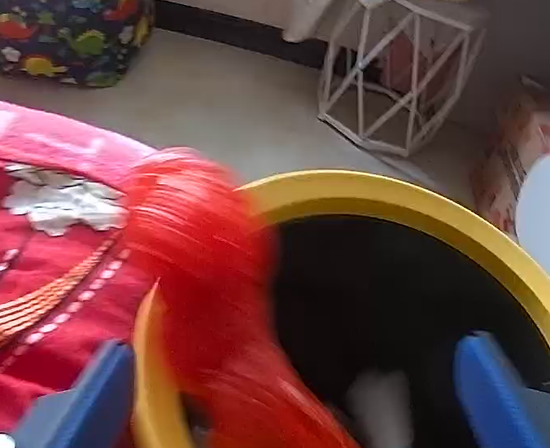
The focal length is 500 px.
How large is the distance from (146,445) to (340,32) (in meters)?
1.182

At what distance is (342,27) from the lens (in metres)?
1.168

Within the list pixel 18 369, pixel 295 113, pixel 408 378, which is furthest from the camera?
pixel 295 113

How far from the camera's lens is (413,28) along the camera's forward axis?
106.5cm

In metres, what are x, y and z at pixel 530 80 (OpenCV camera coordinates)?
(0.686, -0.388, 1.188)

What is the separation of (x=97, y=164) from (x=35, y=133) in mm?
54

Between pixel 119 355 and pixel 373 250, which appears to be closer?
pixel 119 355

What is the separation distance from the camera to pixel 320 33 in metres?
1.270

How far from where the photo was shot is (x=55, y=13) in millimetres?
970

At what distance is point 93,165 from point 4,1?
0.927 metres

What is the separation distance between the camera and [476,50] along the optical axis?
1.119 m

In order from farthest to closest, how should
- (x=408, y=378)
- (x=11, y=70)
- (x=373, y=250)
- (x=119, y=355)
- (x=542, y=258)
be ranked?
1. (x=11, y=70)
2. (x=542, y=258)
3. (x=408, y=378)
4. (x=373, y=250)
5. (x=119, y=355)

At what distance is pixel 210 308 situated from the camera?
0.161m

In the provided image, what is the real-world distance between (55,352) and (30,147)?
150 mm

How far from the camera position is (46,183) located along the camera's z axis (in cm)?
27.0

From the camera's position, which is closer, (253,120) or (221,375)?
(221,375)

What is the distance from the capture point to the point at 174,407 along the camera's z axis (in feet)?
0.609

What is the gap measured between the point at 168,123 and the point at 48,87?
0.332 metres

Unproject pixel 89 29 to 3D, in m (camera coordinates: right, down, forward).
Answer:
(-0.429, -0.445, 1.040)

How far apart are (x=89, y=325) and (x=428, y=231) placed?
0.716 ft

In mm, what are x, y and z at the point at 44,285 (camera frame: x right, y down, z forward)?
(-116, 31, 231)

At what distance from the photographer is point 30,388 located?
0.191 meters

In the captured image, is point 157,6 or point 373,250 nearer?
point 373,250
